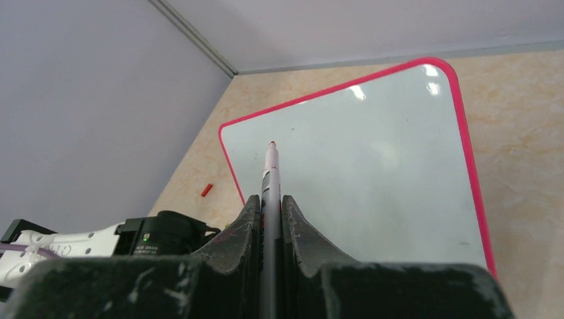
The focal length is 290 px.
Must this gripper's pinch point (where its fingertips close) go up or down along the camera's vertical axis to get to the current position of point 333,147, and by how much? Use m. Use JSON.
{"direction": "up", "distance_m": 0.036}

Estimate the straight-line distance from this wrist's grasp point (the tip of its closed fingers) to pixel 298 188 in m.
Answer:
0.201

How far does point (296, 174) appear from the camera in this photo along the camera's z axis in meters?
0.345

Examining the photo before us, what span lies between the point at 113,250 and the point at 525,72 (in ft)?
2.012

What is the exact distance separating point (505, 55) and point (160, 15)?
930 millimetres

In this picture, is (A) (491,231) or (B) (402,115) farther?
(A) (491,231)

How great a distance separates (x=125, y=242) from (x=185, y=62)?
2.719 ft

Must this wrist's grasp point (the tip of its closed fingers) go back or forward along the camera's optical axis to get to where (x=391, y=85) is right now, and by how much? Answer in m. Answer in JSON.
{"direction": "forward", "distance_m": 0.116}

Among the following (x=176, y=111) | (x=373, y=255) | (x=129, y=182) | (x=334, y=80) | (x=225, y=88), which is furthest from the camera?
(x=225, y=88)

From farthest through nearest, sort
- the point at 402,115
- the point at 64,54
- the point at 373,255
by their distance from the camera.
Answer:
the point at 64,54 → the point at 373,255 → the point at 402,115

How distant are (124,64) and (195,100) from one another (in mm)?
249

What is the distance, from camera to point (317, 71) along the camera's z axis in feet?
2.518

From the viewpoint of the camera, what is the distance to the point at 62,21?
2.489 feet

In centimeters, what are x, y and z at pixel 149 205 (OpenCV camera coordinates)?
(-46.1, 15.1, 99.3)

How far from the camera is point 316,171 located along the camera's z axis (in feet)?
1.081

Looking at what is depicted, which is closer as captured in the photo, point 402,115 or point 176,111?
point 402,115

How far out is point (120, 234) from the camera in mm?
304

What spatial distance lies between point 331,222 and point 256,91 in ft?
2.182

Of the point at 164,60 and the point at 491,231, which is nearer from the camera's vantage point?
the point at 491,231

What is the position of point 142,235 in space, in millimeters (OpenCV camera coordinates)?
(-145, 77, 297)

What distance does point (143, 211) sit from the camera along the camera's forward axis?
3.236 feet

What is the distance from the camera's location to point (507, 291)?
1.075 ft

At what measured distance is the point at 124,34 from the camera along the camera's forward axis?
2.817 feet

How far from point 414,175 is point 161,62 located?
91.5 centimetres

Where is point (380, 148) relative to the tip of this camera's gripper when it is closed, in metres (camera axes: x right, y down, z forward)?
(0.101, -0.033, 0.135)

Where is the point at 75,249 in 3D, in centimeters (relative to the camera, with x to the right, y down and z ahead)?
(-23.1, 9.8, 31.7)

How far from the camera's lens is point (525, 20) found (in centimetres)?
44.2
